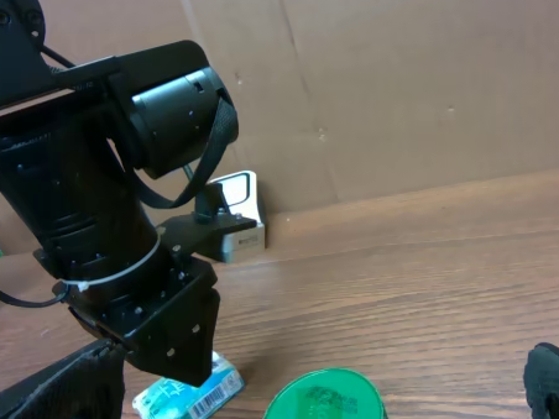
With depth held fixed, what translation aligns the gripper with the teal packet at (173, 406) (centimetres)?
The move is 12.7 cm to the left and 19.5 cm down.
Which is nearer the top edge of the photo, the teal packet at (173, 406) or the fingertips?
The fingertips are nearer the top of the photo than the teal packet at (173, 406).
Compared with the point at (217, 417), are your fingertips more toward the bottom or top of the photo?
The fingertips are closer to the top edge than the point at (217, 417).
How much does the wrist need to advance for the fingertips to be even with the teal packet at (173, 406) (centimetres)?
14.9 cm forward.
